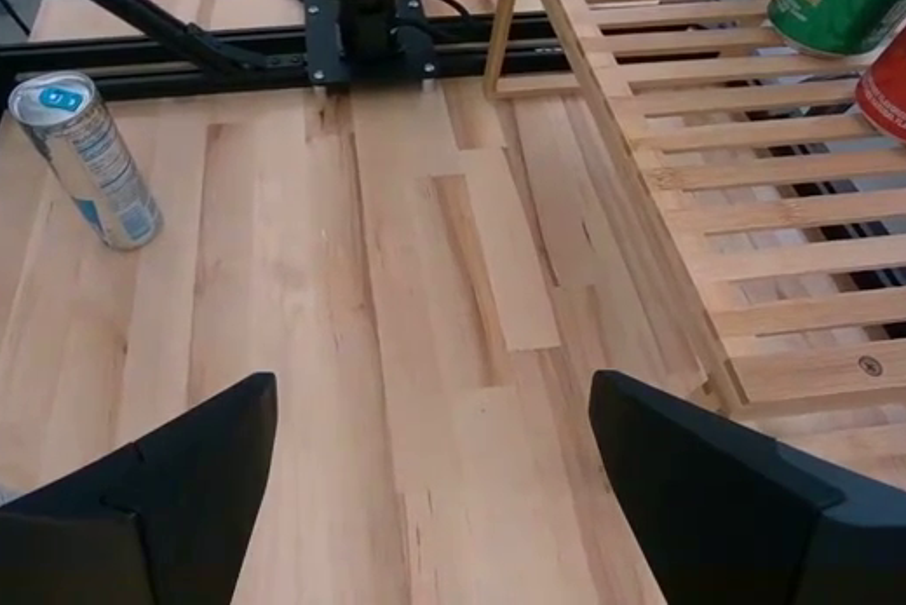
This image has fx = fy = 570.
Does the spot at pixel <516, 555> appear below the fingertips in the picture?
Yes.
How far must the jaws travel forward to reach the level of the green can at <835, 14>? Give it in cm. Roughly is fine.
Approx. 24cm.
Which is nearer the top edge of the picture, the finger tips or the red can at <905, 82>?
The red can at <905, 82> is nearer the top of the picture than the finger tips.
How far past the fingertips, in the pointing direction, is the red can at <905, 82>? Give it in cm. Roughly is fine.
20cm along the approach axis.
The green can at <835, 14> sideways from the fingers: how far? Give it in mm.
It comes to 232mm to the right.
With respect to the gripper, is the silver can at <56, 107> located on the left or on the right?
Left, as far as I can tell.
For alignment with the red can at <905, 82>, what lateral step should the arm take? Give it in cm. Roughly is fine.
Approximately 24cm to the right.
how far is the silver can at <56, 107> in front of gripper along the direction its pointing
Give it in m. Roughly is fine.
Around 0.27m forward.
